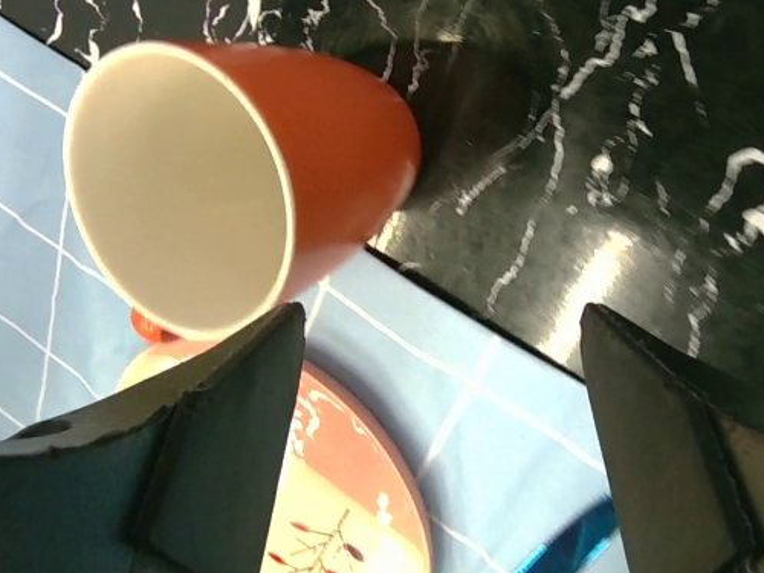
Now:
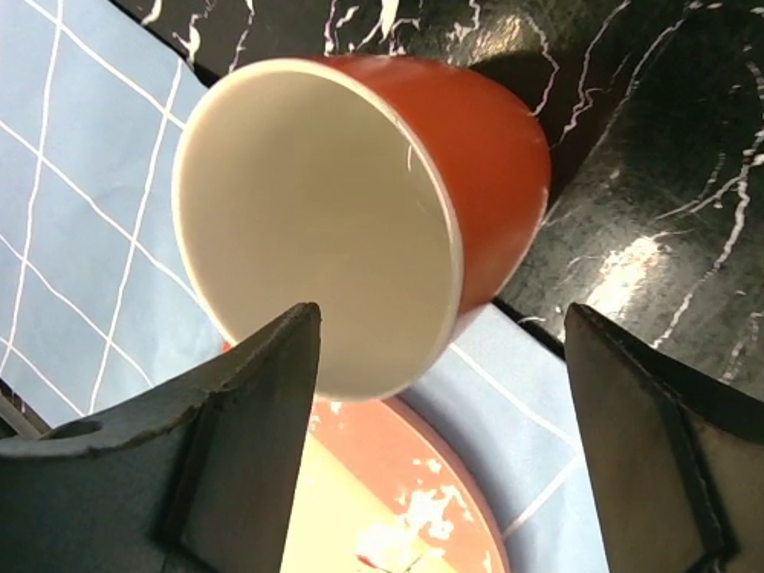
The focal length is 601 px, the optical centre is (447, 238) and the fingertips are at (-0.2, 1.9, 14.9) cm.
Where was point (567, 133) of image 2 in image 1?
[413, 92]
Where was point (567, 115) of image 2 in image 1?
[409, 76]
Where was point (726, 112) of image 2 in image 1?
[531, 55]
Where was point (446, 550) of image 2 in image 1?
[368, 502]
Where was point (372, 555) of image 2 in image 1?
[303, 519]
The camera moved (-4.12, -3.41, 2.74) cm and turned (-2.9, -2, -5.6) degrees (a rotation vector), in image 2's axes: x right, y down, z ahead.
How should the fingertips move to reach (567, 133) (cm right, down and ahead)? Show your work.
Match in image 1: (413, 92)
Lens distortion: small
With the camera's turn undone = (413, 92) rotated by (2.9, 2, 5.6) degrees = (450, 58)
Parallax in x = 450 - 567 = -117 px
Pixels from centre = 450 - 447 = 3 px
Depth = (focal length · move right - pixels from centre · move ahead) / parallax = (601 · (-4.12) - 3 · 2.74) / (-117) = (-2476.12 - 8.22) / (-117) = -2484.34 / (-117) = 21.2 cm
Right of the camera = (x - centre x) · depth / focal length = (567 - 447) · 21.2 / 601 = 4.2 cm
Down from the camera = (y - centre y) · depth / focal length = (133 - 238) · 21.2 / 601 = -3.7 cm
From the fingertips = (right, down, depth) - fingertips = (4.2, -3.7, 21.2) - (-0.2, 1.9, 14.9) = (4.4, -5.6, 6.3) cm
Between the fingers? no
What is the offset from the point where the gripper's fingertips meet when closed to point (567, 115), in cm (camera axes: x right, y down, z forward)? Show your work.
Match in image 1: (409, 76)
Lens distortion: small
With the camera's turn undone = (409, 76) rotated by (2.9, 2, 5.6) degrees = (447, 41)
Parallax in x = 447 - 567 = -120 px
Pixels from centre = 447 - 447 = 0 px
Depth = (focal length · move right - pixels from centre · move ahead) / parallax = (601 · (-4.12) - 0 · 2.74) / (-120) = (-2476.12 - 0) / (-120) = -2476.12 / (-120) = 20.6 cm
Right of the camera = (x - centre x) · depth / focal length = (567 - 447) · 20.6 / 601 = 4.1 cm
Down from the camera = (y - centre y) · depth / focal length = (115 - 238) · 20.6 / 601 = -4.2 cm
From the fingertips = (right, down, depth) - fingertips = (4.1, -4.2, 20.6) - (-0.2, 1.9, 14.9) = (4.3, -6.1, 5.7) cm
Between the fingers? no
